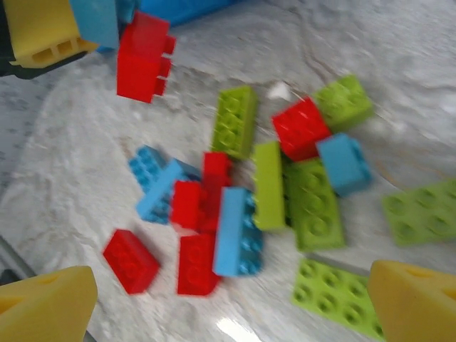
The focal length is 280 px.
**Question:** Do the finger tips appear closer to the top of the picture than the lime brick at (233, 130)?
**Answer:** No.

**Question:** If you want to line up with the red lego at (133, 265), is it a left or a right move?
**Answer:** Left.

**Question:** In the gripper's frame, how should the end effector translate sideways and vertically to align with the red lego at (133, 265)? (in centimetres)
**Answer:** Left 9.0 centimetres, down 11.9 centimetres.

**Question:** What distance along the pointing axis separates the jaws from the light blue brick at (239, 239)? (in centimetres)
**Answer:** 8.9 centimetres.

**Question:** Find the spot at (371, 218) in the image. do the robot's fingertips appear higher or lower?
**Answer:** Lower.

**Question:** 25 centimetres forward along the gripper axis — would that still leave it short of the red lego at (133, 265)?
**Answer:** No.

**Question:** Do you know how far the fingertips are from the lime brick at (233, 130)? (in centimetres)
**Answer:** 16.7 centimetres.

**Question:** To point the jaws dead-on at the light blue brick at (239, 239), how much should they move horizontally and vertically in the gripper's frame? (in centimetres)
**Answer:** Right 0.7 centimetres, down 5.6 centimetres.

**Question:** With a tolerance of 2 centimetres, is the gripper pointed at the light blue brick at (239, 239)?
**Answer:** No.

